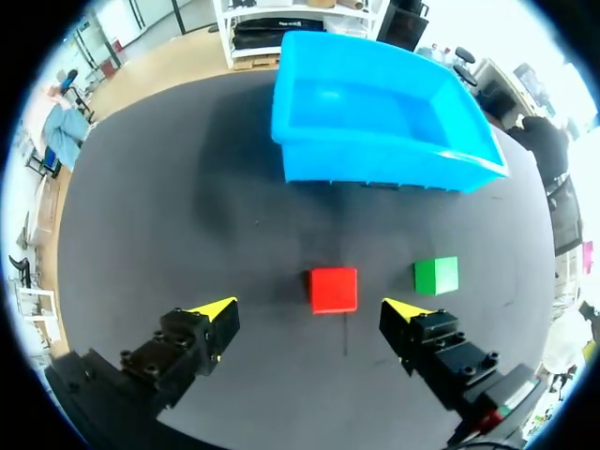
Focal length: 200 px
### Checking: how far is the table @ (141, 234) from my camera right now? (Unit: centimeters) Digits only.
14.4

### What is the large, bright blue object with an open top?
It is a plastic bin.

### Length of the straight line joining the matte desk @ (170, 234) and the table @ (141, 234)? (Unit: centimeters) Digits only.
4.1

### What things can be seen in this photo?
There are two cubes, a plastic bin and two black grippers with yellow tips at a dark table, with shelves and a seated person in the background.

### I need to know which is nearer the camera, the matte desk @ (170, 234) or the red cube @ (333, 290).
red cube

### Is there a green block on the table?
Yes, there is.

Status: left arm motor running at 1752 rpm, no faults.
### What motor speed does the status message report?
The status message reports a motor speed of 1752 rpm.

